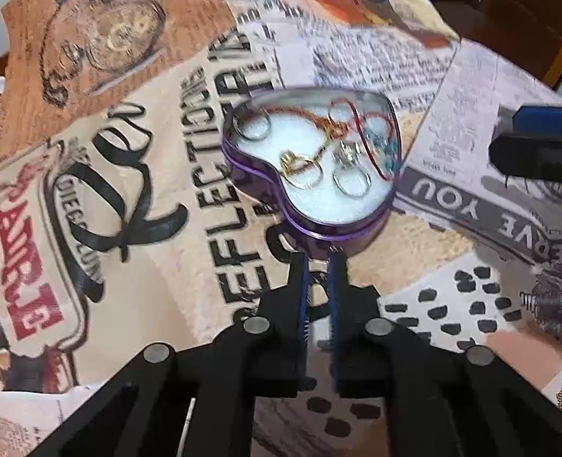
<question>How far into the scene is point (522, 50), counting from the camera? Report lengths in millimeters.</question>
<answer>About 1278 millimeters from the camera.</answer>
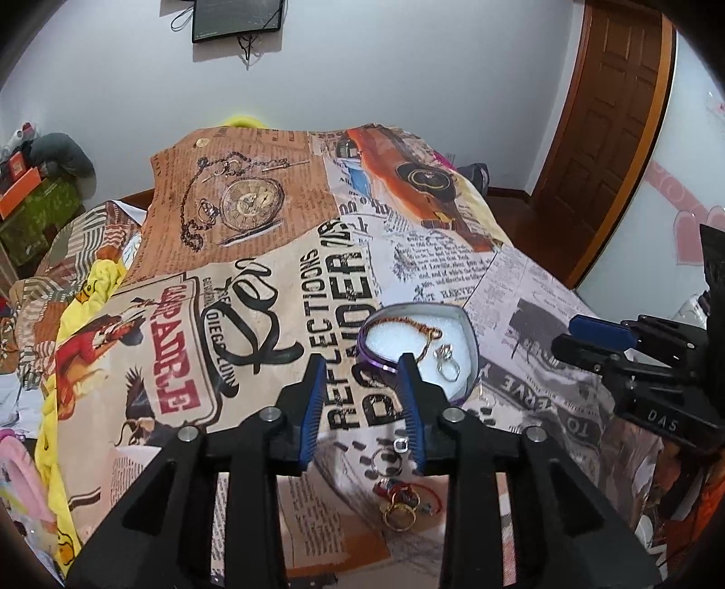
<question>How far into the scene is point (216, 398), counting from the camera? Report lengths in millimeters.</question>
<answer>About 204 millimeters from the camera.</answer>
